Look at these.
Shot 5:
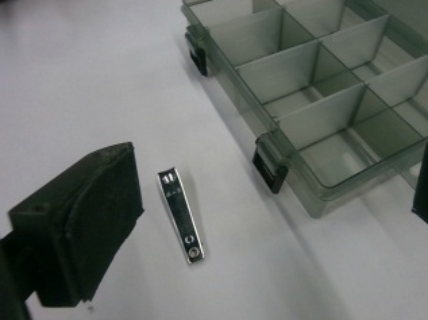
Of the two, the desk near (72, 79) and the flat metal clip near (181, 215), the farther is the desk.
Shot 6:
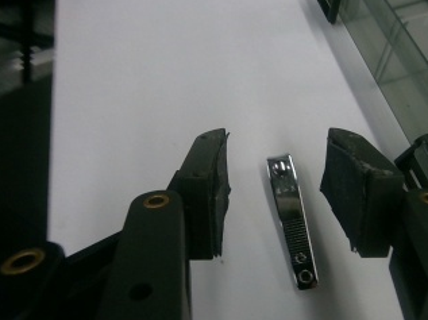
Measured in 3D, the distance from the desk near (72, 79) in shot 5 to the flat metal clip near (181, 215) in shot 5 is 16.5 centimeters.
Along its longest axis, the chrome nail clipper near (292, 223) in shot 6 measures 5.5 centimeters.
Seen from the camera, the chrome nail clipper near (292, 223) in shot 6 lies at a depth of 12.4 centimeters.
